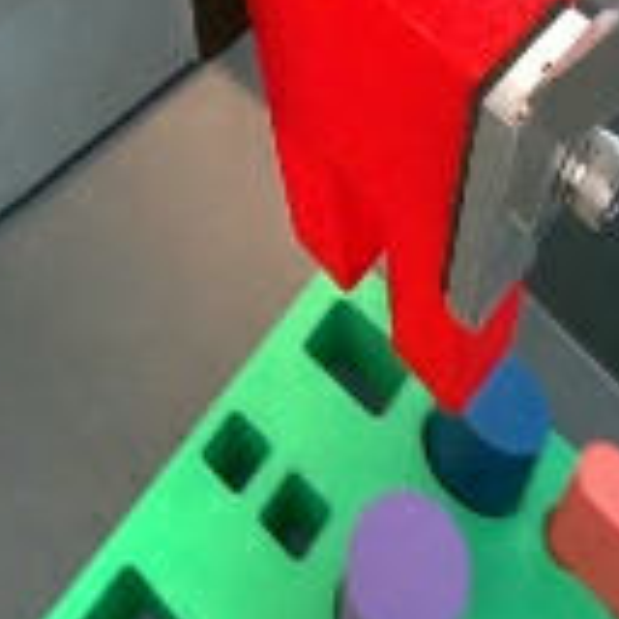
Could you estimate how much farther the spot at (191, 258) is from the camera than the spot at (544, 21)? Report lengths in cm. -> It's 37.5 cm farther away.
How far away from the viewer does the spot at (263, 587) sit? Report lengths in cm. -> That's 35.0 cm.
For the log: distance between the spot at (191, 258) and the spot at (544, 21)? Report lengths in cm. -> It comes to 39.1 cm.
From where this photo was taken, how far away is the spot at (41, 195)? Report lengths in cm. -> I'd estimate 51.1 cm.
In this picture, how far from the camera is the spot at (350, 50)? Report lengths in cm. -> Somewhere near 13.8 cm.
I need to know which is nearer the camera, the spot at (471, 278) or the spot at (94, 273). -> Should be the spot at (471, 278).
